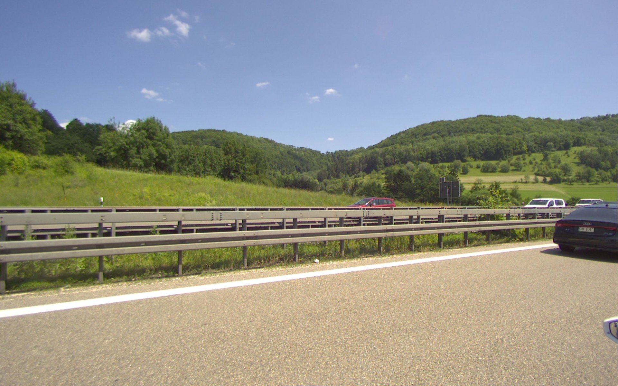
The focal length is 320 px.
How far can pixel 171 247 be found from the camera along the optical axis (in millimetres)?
5916

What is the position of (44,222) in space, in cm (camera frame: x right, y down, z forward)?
(-438, 42, 519)

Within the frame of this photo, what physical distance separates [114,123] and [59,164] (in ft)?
87.0

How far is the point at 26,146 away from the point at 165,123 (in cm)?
1839

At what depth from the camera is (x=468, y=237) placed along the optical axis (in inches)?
452

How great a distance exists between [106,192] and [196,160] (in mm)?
29673

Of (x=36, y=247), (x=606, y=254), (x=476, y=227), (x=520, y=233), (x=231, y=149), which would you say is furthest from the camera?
(x=231, y=149)

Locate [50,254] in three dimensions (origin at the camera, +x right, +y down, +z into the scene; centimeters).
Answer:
(-416, 90, 505)

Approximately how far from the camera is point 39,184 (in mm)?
24099

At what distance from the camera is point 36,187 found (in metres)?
23.7

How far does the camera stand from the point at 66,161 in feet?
87.8

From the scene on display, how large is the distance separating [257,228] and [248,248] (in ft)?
3.22

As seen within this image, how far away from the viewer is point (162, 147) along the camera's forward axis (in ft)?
163

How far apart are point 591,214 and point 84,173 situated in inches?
1303

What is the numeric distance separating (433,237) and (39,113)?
50.1m

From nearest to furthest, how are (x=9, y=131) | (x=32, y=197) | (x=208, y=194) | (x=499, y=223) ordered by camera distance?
(x=499, y=223) < (x=32, y=197) < (x=208, y=194) < (x=9, y=131)

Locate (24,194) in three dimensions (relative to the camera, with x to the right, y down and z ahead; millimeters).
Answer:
(-19877, -58, 21984)

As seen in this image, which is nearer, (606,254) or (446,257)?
(446,257)

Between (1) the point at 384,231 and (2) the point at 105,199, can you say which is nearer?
(1) the point at 384,231

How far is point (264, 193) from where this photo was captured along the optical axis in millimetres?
31467

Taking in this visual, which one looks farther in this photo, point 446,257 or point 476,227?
point 476,227

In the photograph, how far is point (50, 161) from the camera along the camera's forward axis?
2695cm

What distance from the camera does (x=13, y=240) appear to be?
595 cm
